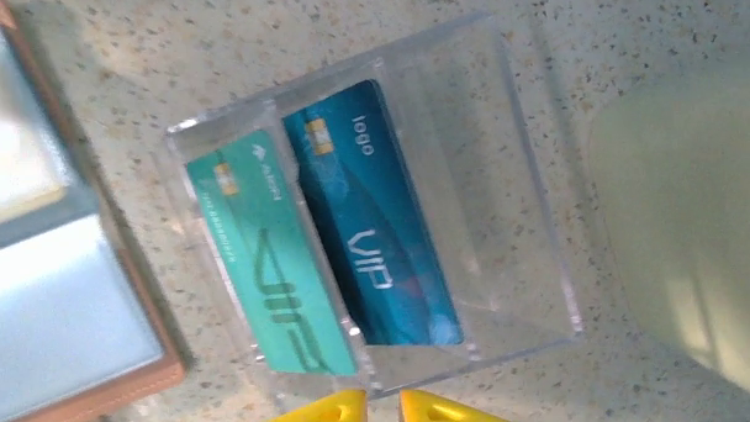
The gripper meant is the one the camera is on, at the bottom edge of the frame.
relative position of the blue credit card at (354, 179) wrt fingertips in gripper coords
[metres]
0.009 m left, then 0.020 m up, then 0.076 m forward
